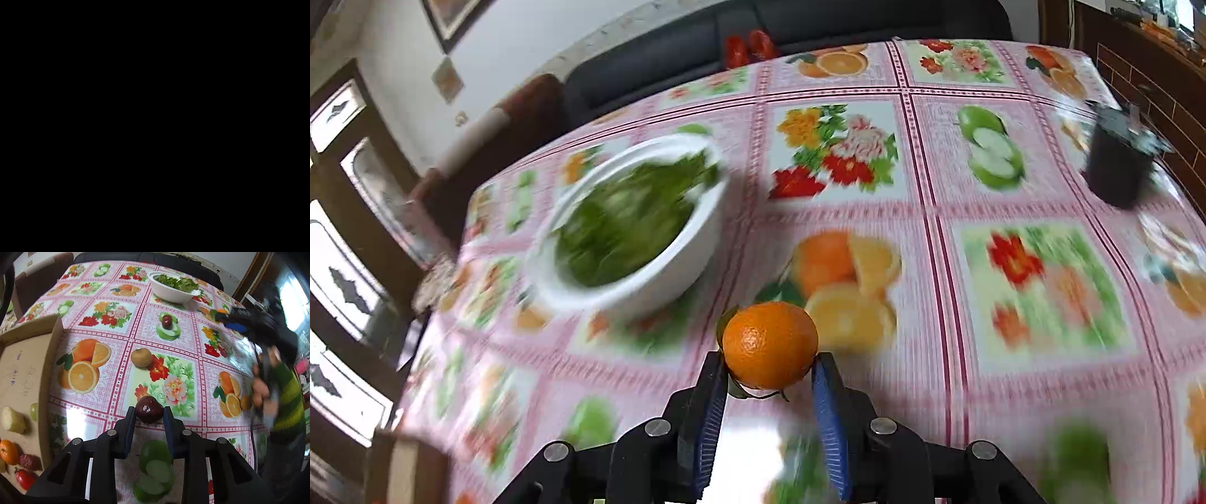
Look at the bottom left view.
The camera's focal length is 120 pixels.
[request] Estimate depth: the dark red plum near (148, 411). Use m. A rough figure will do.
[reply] Approximately 0.11 m.
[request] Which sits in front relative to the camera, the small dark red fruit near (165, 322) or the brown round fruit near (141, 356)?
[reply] The brown round fruit.
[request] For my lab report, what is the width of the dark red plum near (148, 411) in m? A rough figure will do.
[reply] Approximately 0.03 m.
